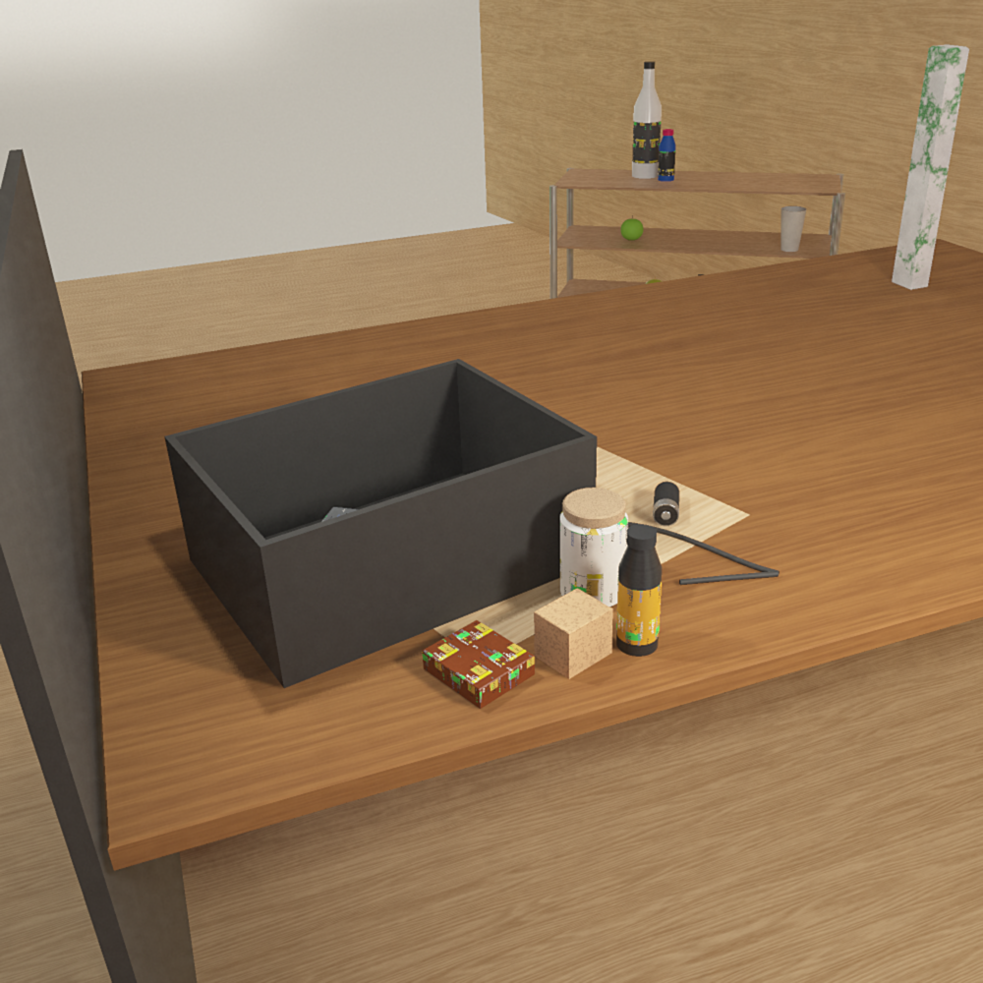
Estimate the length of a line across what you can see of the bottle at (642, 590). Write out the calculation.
Actual span ≈ 4.2 cm
Endpoints: (617, 589), (659, 591)
Span in the image = √((659 - 617)² + (591 - 589)²) = 42 px
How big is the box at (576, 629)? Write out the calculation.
Actual span ≈ 9.6 cm
Endpoints: (535, 655), (612, 608)
Span in the image = √((612 - 535)² + (655 - 608)²) = 90 px
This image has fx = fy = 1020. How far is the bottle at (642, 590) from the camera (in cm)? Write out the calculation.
Depth = focal length · actual span / span in the image = 1020 · 4.2 / 42 = 102.0 cm
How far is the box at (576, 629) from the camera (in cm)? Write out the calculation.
Depth = focal length · actual span / span in the image = 1020 · 9.6 / 90 = 108.8 cm
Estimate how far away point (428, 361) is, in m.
1.83
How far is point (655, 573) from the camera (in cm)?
102.9
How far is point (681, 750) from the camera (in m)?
2.08
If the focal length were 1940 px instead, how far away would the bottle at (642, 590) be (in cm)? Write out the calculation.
Depth = focal length · actual span / span in the image = 1940 · 4.2 / 42 = 194.0 cm
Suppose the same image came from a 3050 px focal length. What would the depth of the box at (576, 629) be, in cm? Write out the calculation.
Depth = focal length · actual span / span in the image = 3050 · 9.6 / 90 = 325.3 cm
